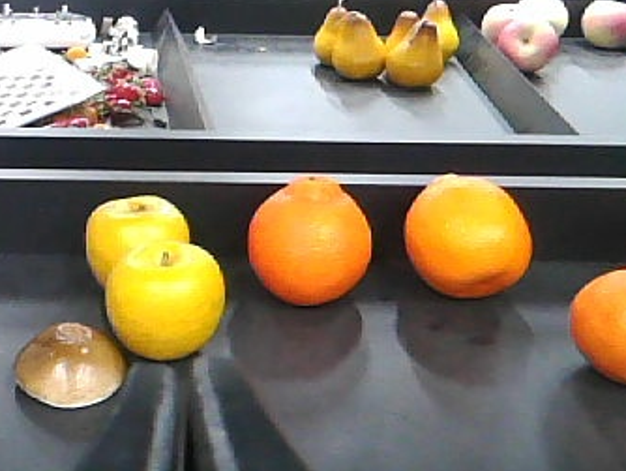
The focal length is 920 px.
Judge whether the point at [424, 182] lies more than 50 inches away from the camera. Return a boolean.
False
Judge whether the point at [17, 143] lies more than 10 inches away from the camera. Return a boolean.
True
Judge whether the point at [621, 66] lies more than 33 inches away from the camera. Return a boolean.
True
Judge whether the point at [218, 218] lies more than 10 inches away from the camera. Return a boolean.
True
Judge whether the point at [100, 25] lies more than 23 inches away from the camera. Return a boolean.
True
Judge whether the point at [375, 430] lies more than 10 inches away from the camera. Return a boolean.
True
